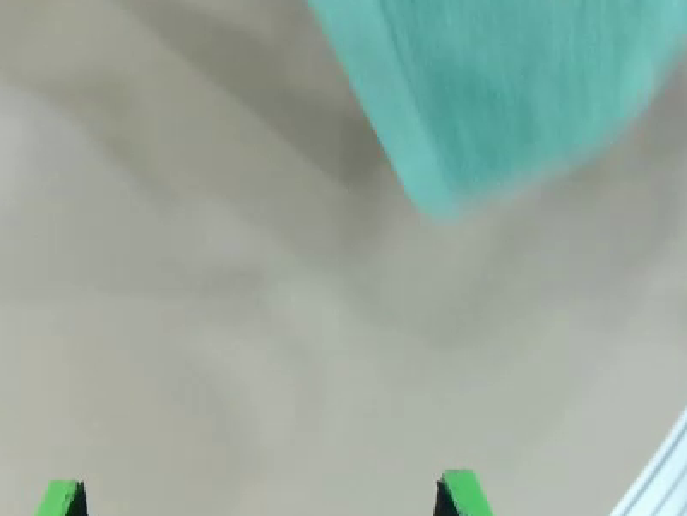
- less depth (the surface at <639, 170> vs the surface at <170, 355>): The surface at <170, 355>.
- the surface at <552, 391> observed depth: 0.344 metres.
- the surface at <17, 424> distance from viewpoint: 0.300 metres.
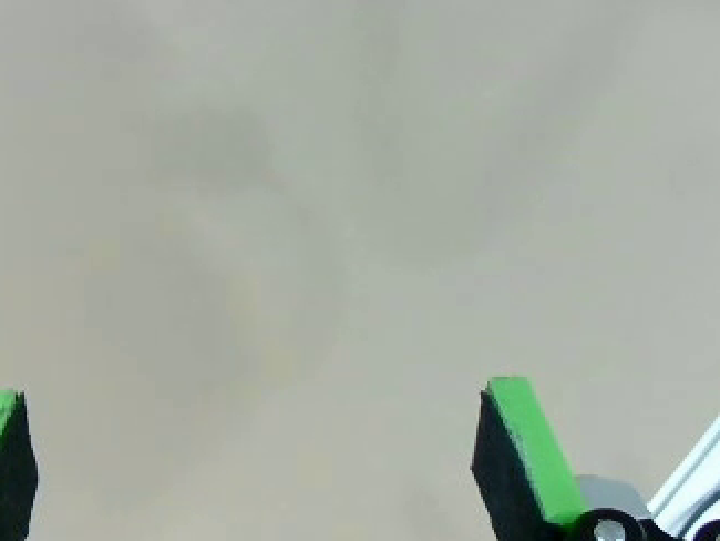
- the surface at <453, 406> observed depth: 0.343 metres.
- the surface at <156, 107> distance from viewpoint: 0.310 metres.
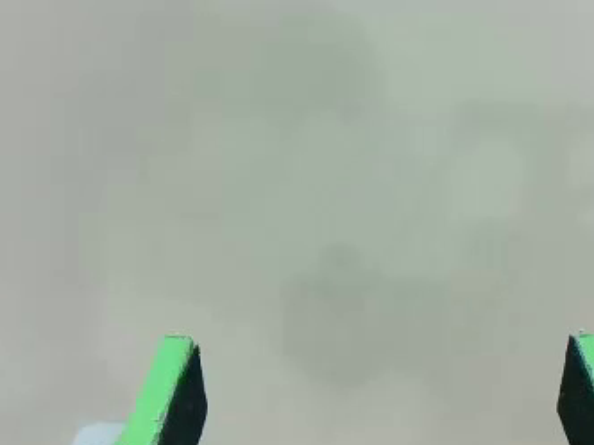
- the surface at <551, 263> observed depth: 0.269 metres.
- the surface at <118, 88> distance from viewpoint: 0.259 metres.
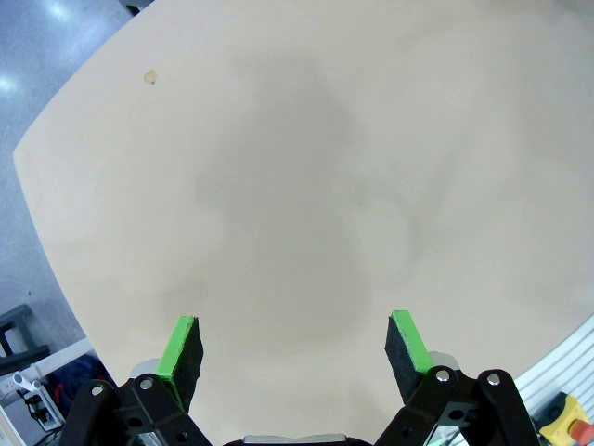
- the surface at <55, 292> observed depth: 1.355 metres.
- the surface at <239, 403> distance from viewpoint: 0.330 metres.
